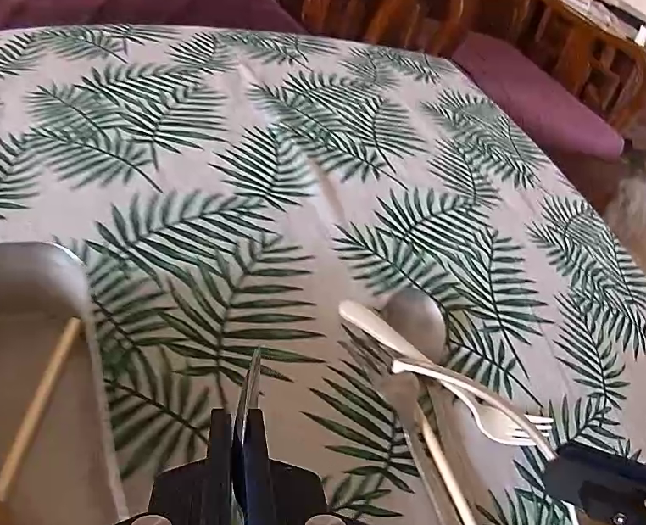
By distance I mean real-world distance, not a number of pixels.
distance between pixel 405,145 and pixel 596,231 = 23.2 centimetres
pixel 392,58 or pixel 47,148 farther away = Pixel 392,58
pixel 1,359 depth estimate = 22.1 centimetres
